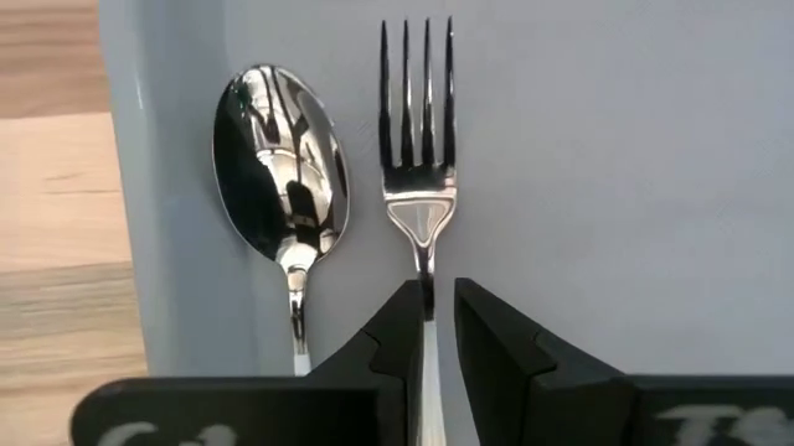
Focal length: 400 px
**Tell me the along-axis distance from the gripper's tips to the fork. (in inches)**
0.4 inches.

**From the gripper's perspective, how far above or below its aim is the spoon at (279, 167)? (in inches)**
Up 1.4 inches.

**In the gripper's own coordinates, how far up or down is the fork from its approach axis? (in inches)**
Up 1.2 inches.

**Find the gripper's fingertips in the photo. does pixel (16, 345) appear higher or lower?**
Lower.

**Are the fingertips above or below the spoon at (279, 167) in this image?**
Below.

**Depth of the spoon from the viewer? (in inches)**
4.0 inches.

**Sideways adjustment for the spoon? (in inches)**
Left 1.6 inches.

